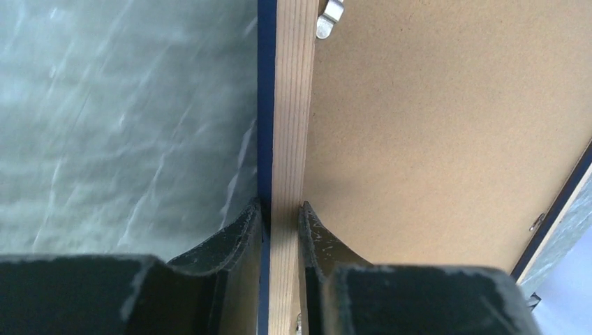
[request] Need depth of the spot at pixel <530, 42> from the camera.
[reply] 17.1 cm.
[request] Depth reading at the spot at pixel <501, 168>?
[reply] 22.8 cm.
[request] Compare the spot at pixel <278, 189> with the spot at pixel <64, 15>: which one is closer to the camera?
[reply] The spot at pixel <64, 15>.
